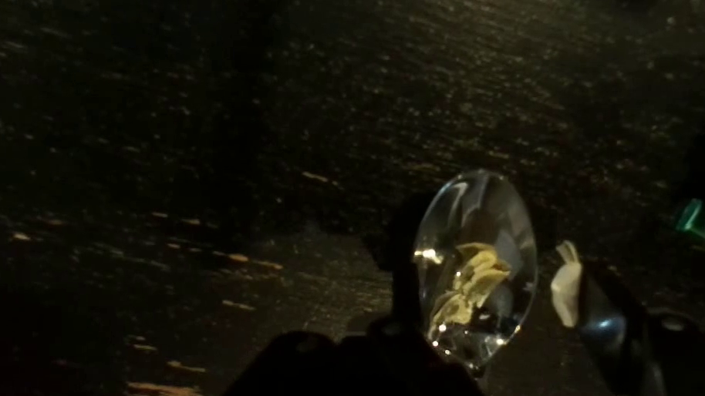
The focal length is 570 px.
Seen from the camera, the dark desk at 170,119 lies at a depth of 17.6 cm.
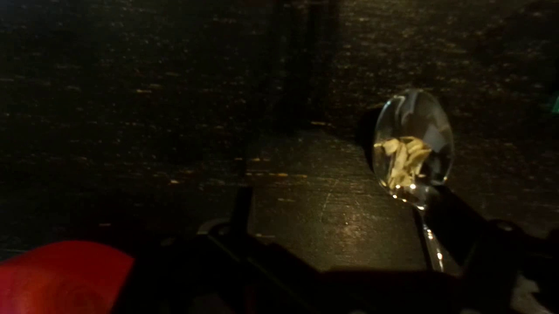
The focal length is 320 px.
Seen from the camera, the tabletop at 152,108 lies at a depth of 17.5 cm.
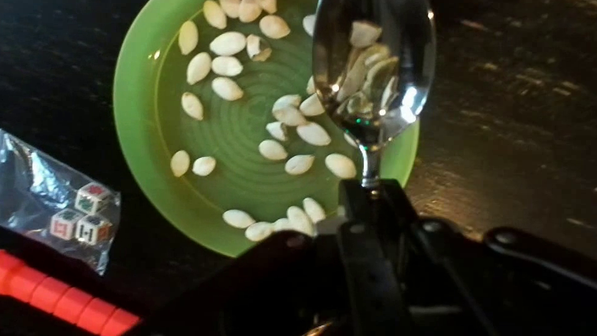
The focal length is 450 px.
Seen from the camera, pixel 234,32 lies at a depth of 26.4 cm.
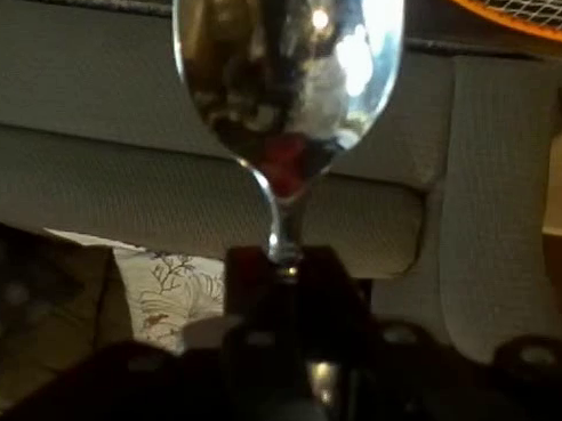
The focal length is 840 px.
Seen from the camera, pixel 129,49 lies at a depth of 120.6 cm.
